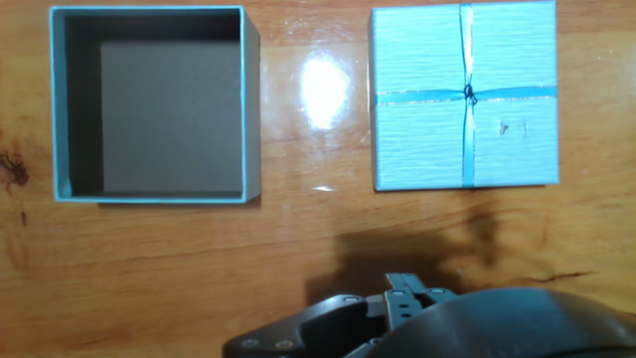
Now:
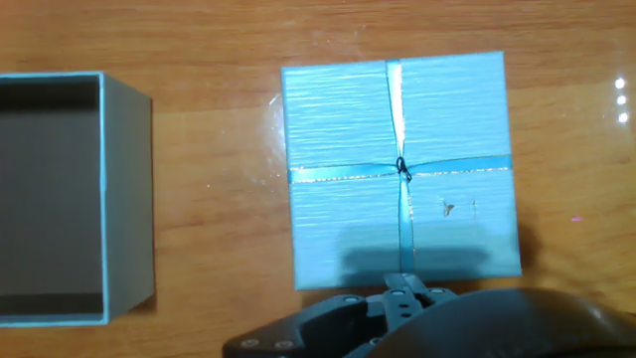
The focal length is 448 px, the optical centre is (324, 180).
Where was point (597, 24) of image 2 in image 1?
out of view
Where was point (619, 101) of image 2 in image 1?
out of view
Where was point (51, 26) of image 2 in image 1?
out of view
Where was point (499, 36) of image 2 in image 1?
out of view
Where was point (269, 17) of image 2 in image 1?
out of view
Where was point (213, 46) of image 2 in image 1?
out of view
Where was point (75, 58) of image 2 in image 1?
out of view
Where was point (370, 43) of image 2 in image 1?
out of view
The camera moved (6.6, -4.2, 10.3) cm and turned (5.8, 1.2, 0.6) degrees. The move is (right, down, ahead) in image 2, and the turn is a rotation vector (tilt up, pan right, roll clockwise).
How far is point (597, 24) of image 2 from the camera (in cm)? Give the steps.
Same point in image 1: out of view, so can't triangulate
Estimated depth ~ 32.1 cm
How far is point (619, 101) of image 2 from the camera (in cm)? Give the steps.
Same point in image 1: out of view, so can't triangulate
Estimated depth ~ 31.8 cm
